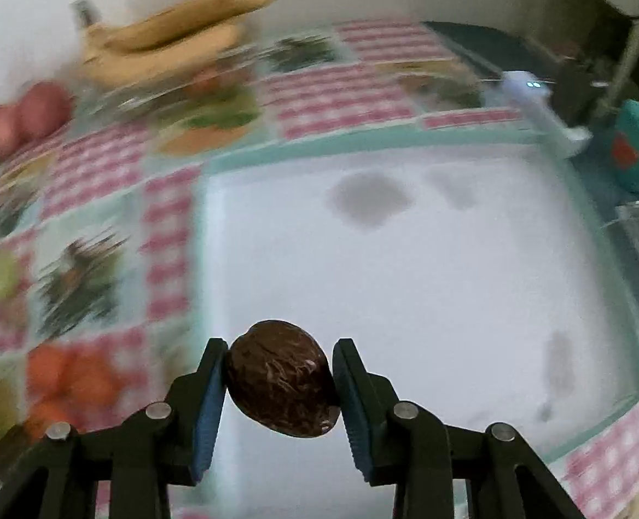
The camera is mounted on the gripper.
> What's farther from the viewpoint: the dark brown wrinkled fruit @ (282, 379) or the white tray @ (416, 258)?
the white tray
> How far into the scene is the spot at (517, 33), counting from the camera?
44.9 cm
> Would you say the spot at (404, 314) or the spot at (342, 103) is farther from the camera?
the spot at (342, 103)
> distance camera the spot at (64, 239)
23.3 cm
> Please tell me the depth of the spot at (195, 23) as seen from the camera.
26.9 cm
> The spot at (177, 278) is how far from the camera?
21.9 cm
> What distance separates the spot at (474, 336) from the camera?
19.5 cm
